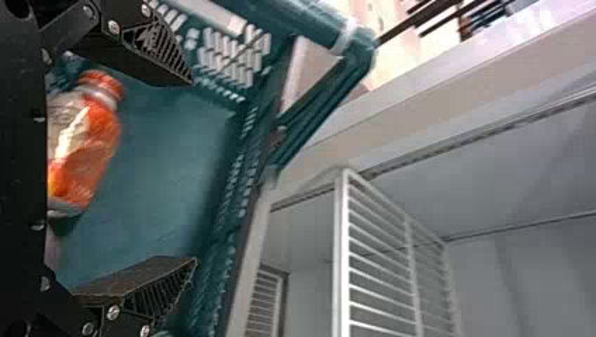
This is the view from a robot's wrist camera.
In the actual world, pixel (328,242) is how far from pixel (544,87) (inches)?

Somewhere around 17.6 inches.

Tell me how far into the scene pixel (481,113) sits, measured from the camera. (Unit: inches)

It's roughly 11.9 inches from the lens.

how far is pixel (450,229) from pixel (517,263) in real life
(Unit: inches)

4.5 inches or so.

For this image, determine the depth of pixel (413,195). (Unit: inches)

About 17.3 inches from the camera.

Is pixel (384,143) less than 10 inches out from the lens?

No

